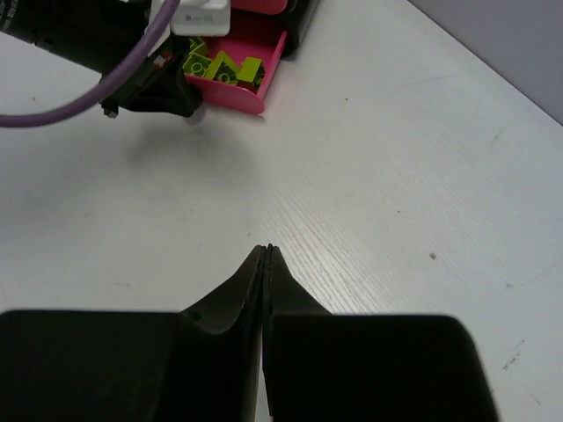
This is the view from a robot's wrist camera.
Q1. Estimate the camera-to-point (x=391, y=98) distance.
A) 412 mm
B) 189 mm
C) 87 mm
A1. A)

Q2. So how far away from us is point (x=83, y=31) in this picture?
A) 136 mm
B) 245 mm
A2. B)

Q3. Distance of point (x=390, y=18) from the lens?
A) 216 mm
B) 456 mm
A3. B)

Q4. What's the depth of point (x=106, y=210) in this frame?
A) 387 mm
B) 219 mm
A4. A)

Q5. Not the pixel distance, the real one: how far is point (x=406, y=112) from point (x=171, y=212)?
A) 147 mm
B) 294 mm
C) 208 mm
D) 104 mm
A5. B)

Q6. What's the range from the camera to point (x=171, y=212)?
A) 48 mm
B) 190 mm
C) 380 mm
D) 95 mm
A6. C)

